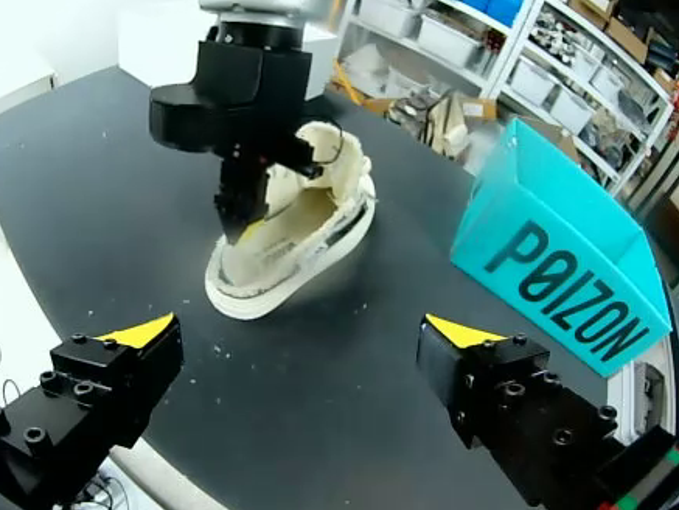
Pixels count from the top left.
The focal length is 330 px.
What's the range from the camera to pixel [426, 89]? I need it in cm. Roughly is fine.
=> 211 centimeters
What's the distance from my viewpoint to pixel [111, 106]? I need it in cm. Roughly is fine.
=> 43 centimeters
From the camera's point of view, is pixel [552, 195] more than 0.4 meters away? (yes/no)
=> Yes
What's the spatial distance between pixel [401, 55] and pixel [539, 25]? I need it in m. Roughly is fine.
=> 1.10 meters
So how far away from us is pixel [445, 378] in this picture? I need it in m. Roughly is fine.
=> 0.10 meters
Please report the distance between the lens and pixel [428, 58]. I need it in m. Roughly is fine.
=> 2.04 meters
